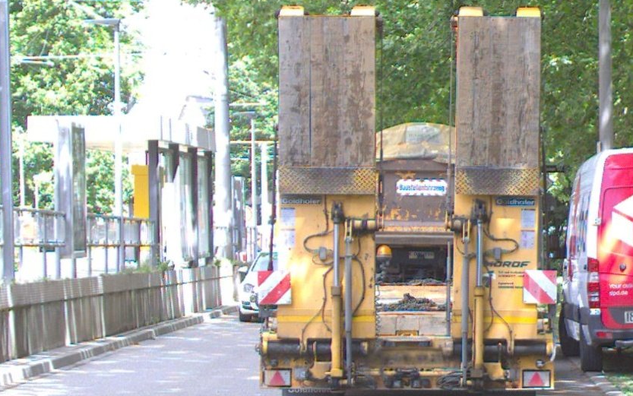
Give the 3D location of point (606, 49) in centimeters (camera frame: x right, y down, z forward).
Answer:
(502, -255, 4496)

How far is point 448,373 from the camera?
21942 mm

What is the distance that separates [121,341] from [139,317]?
4021mm

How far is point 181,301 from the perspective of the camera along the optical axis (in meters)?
45.3

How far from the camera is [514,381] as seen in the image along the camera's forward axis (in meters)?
21.8

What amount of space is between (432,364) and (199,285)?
2652cm

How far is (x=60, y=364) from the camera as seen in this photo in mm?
29215

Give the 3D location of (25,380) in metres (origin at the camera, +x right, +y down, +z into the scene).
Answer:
(-2.99, 1.86, 26.88)

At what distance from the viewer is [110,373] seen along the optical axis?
29627 millimetres

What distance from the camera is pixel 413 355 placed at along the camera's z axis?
71.8ft

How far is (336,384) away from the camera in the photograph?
22028 mm

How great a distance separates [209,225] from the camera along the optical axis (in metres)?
51.6

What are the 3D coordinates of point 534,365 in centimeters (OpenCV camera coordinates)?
(184, 140, 2190)

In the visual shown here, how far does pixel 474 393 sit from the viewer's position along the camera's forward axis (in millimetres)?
21881
